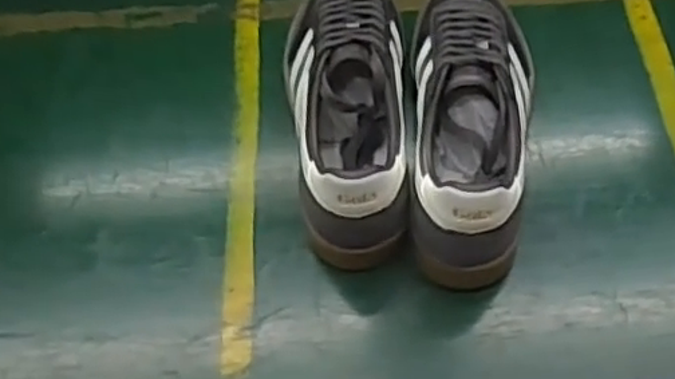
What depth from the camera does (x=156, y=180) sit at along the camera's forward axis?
646mm

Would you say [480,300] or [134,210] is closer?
[480,300]

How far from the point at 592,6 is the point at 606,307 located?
29.4 centimetres

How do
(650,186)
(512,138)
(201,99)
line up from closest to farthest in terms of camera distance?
1. (512,138)
2. (650,186)
3. (201,99)

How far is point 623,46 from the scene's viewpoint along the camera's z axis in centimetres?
69.2

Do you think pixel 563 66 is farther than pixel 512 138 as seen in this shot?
Yes

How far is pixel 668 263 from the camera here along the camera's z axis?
0.58 metres

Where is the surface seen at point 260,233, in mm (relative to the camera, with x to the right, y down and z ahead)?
(-57, 33, 611)

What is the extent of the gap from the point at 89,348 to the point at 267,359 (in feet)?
0.41

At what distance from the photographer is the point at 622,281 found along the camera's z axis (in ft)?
1.87

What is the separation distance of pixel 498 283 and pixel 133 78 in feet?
1.15

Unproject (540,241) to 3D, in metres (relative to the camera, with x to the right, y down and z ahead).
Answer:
(0.148, 0.038, 0.588)

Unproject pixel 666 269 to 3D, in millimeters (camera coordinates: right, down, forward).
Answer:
(236, 58, 575)

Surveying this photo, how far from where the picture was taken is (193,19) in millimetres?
740

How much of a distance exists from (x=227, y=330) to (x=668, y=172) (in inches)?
14.04

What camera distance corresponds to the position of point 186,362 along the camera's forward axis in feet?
1.83

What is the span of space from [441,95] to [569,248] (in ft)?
0.48

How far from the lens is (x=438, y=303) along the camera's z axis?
570mm

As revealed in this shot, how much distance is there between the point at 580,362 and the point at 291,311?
201mm

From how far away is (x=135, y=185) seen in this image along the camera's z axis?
2.109 ft

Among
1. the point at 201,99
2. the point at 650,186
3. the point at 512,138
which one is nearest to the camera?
the point at 512,138

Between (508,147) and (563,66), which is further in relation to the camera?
(563,66)

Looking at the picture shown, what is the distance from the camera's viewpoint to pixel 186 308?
587 mm
